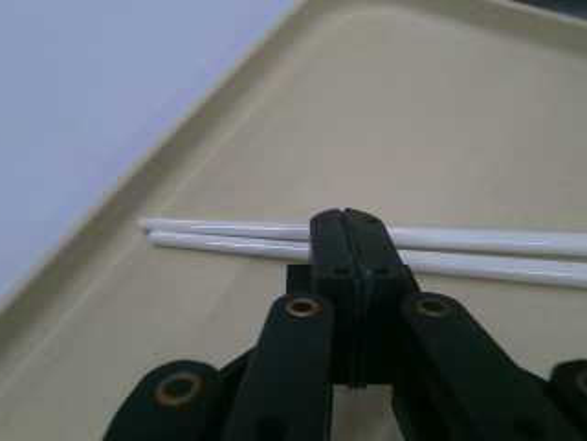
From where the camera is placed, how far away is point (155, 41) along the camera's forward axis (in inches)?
6.72

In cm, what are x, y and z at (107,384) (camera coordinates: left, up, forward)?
(4.8, -4.3, 10.4)

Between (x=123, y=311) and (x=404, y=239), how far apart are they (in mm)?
82

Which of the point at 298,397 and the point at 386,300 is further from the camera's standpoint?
the point at 386,300

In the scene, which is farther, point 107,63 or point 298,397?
point 107,63

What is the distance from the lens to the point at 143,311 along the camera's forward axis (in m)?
0.112

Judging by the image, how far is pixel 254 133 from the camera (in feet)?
0.455

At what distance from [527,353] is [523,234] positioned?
3.3 centimetres

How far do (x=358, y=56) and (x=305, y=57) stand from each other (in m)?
0.020

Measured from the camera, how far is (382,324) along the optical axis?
0.216ft

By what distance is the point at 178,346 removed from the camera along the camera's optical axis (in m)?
0.107

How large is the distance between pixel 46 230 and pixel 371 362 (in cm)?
11.4

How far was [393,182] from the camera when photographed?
124 millimetres

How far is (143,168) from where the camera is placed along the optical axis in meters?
0.125

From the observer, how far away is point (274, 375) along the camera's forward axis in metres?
0.047

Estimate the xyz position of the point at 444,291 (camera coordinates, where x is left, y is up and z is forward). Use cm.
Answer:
(-3.9, -1.8, 10.3)

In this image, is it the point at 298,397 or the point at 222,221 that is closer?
the point at 298,397

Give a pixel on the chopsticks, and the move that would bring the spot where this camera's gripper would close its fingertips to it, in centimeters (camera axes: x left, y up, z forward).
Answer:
[554,247], offset (-6.0, 0.0, -0.6)
